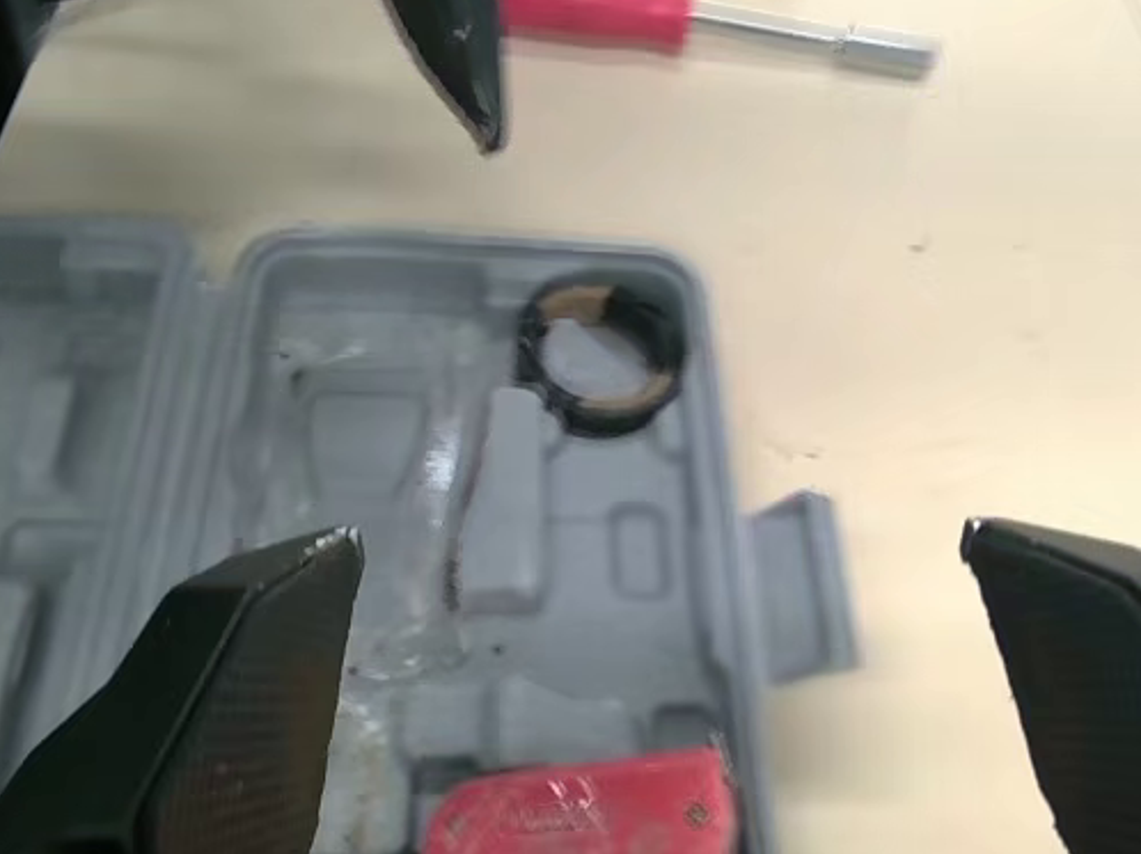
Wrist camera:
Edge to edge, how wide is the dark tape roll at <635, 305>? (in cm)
4.2
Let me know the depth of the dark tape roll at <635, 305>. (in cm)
23.3
